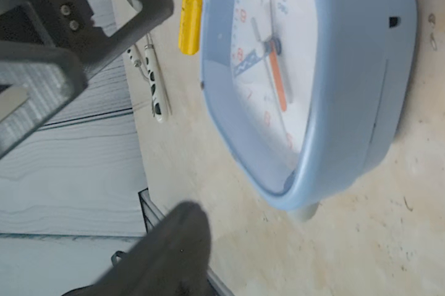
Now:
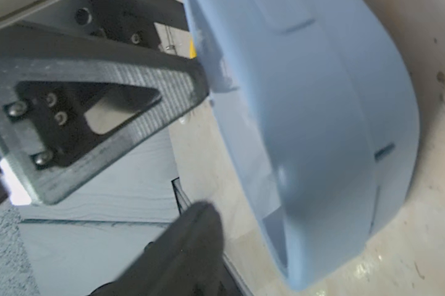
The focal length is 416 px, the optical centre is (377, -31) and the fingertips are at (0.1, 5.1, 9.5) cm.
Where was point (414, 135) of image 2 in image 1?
[409, 66]
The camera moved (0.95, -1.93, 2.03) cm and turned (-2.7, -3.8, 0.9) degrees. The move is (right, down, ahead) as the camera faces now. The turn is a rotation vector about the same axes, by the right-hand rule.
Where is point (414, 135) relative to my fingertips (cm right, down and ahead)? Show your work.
Match in image 1: (409, 66)
Lens distortion: small
With the camera's turn undone = (409, 66) rotated by (2.7, 3.8, -0.9) degrees = (438, 45)
Disparity in y = 45 - 135 = -90 px
Pixels from centre = 45 - (-31) = 76 px
Depth = (focal length * move down - pixels from centre * move ahead) / disparity = (416 * (-1.93) - 76 * 2.03) / (-90) = (-802.88 - 154.28) / (-90) = -957.16 / (-90) = 10.6 cm
Right of the camera: about 1.0 cm
Down from the camera: about 3.9 cm
Offset = (right, down, depth) - fingertips = (1.0, 3.9, 10.6) - (0.1, 5.1, 9.5) = (0.9, -1.2, 1.1) cm
Between the fingers? maybe
